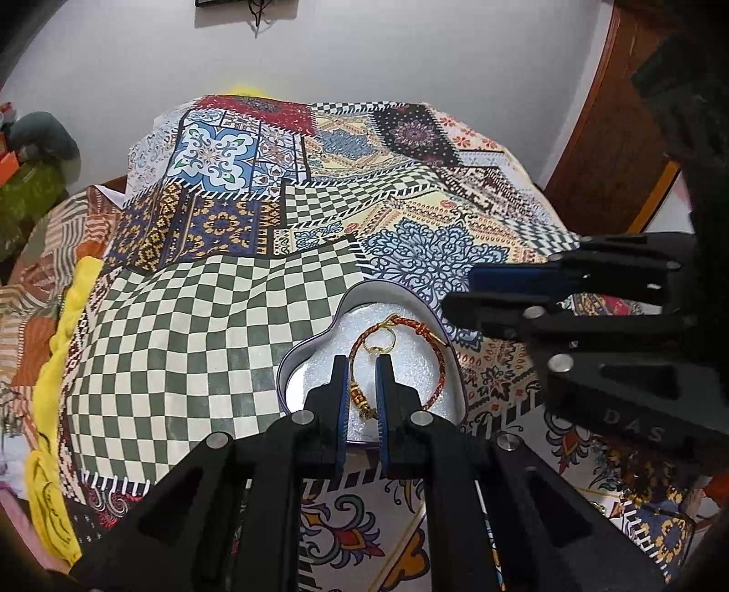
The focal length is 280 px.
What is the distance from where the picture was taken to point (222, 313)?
7.26 inches

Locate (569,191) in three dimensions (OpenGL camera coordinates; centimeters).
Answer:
(146.5, 73.6, -151.9)

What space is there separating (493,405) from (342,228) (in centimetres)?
20.9

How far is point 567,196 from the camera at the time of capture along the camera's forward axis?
1547mm

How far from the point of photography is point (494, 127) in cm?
136.6

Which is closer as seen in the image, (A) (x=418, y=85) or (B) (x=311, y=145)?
(B) (x=311, y=145)

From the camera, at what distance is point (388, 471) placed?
0.222ft

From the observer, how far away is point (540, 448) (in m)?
0.115

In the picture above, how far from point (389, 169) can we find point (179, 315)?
1.150 ft

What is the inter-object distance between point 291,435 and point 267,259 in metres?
0.201

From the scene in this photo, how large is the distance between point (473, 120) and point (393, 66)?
597 mm

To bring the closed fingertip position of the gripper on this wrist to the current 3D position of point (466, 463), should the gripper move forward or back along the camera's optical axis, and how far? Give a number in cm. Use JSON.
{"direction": "back", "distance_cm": 7.2}

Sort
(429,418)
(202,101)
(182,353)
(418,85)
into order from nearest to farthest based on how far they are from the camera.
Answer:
(429,418)
(182,353)
(202,101)
(418,85)

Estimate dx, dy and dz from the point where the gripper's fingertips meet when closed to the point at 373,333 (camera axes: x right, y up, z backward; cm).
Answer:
(0.5, 1.1, -3.3)

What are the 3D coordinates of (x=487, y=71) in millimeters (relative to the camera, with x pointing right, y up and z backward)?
(654, 1190, -1038)

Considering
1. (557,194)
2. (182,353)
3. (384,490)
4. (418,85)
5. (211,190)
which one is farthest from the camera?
(557,194)

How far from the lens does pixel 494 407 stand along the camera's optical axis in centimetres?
14.8

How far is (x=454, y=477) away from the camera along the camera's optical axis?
5.4 cm

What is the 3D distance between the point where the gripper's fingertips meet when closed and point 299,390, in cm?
4.0

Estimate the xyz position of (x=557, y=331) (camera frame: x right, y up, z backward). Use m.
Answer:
(0.061, -0.012, -0.073)

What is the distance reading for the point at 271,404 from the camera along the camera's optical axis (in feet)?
0.505

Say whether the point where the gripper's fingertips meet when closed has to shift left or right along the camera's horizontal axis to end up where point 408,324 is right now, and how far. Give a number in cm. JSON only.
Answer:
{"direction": "right", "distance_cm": 2.6}

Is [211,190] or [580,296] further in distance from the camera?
[211,190]

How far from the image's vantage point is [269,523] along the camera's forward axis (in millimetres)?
40

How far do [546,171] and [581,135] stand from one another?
1.500 feet

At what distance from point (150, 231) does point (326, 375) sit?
23.5 centimetres
